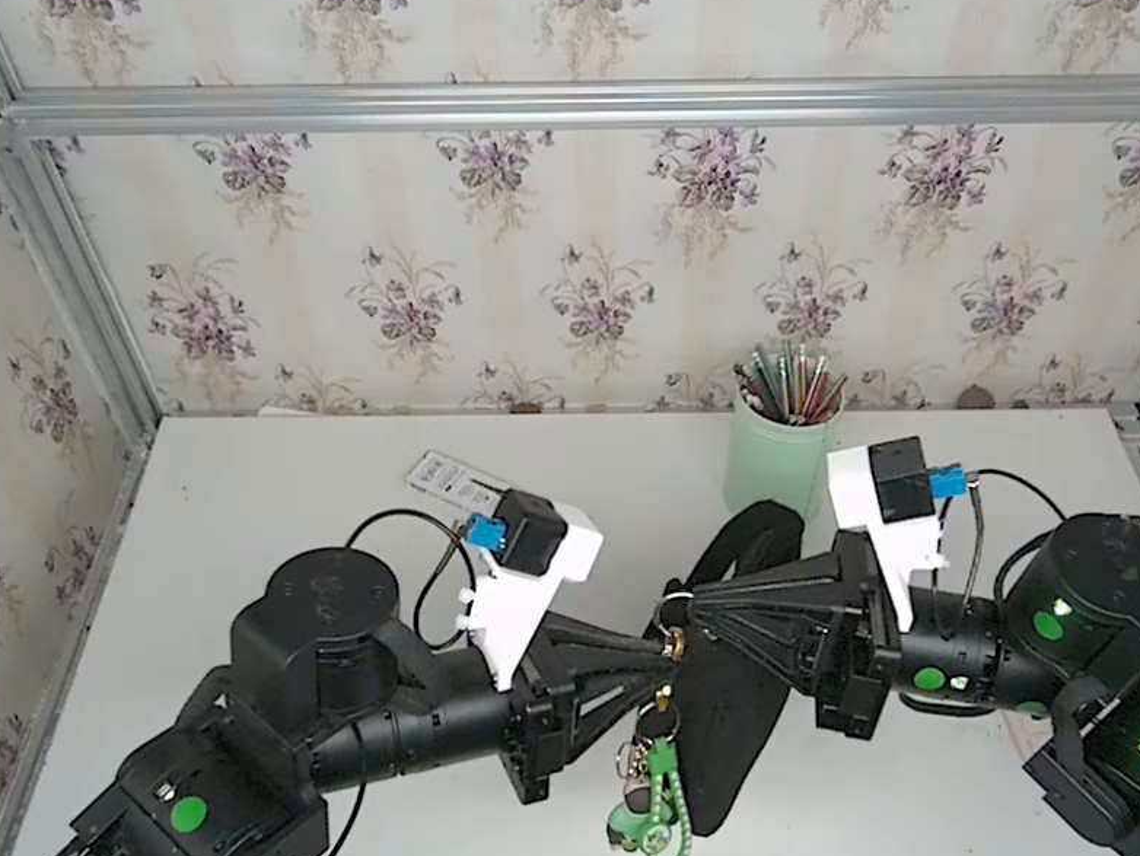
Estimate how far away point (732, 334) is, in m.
1.199
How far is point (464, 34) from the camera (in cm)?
95.3
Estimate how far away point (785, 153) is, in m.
1.047
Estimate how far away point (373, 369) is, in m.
1.233
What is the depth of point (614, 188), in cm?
106.9
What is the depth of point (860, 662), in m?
0.561
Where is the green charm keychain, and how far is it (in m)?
(661, 834), 0.627 m
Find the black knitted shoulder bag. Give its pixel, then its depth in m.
(723, 712), 0.557 m
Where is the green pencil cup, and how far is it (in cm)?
(763, 454), 105.5 cm
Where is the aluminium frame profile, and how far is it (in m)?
(1029, 91), 0.964 m
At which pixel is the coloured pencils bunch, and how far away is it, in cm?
(795, 387), 107.3 cm
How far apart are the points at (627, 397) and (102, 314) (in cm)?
57.7
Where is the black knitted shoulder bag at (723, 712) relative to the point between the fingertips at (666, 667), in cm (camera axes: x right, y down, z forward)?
2.8, 1.9, -3.4
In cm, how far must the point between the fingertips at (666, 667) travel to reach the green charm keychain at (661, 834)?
11.0
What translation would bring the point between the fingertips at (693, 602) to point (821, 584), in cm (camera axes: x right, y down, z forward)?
6.4, -1.2, -2.3
